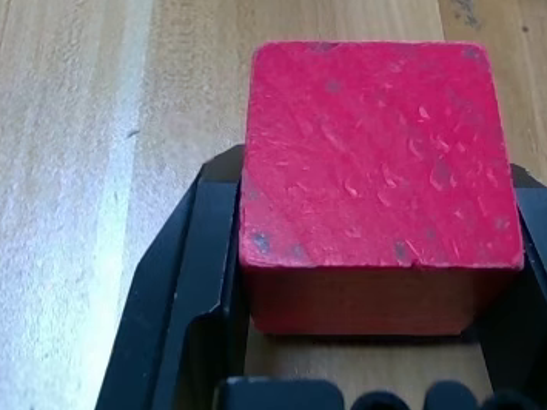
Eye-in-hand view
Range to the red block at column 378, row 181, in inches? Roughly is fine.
4

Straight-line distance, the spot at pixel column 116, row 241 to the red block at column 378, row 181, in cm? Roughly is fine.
7

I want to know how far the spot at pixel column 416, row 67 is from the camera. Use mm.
100

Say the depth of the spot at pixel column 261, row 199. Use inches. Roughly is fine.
4

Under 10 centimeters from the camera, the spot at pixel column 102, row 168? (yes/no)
no

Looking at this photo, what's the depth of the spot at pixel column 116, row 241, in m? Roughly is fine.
0.14

